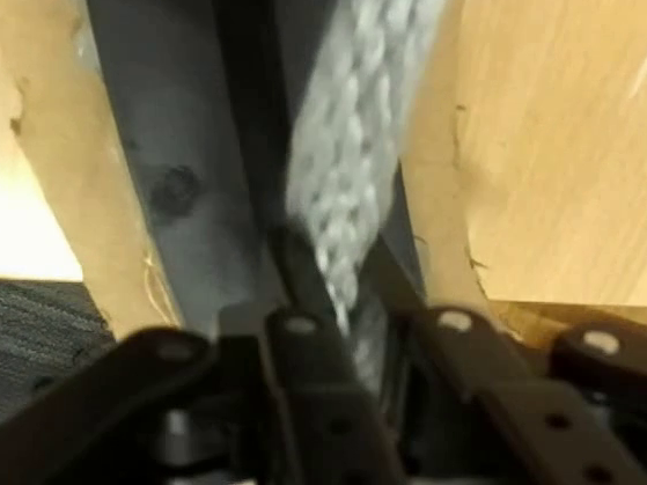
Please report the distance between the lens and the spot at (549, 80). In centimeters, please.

31.4 centimeters

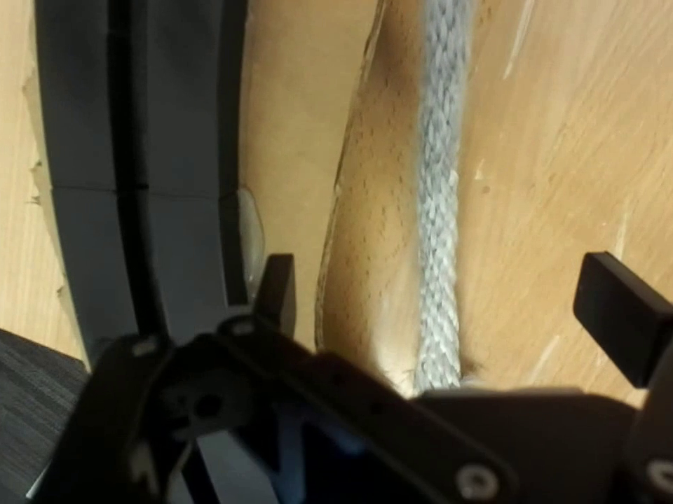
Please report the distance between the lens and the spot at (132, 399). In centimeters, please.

9.1 centimeters

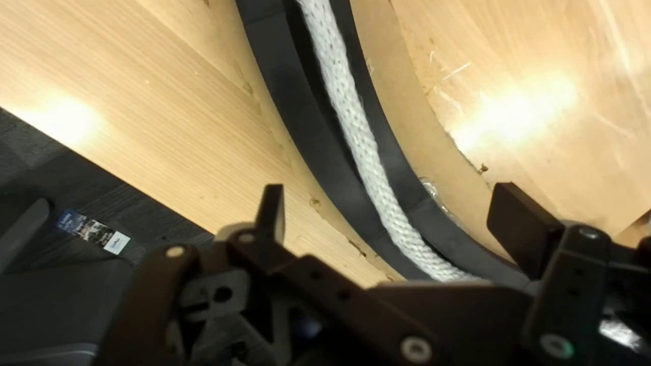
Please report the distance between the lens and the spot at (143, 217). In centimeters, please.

125.4 centimeters

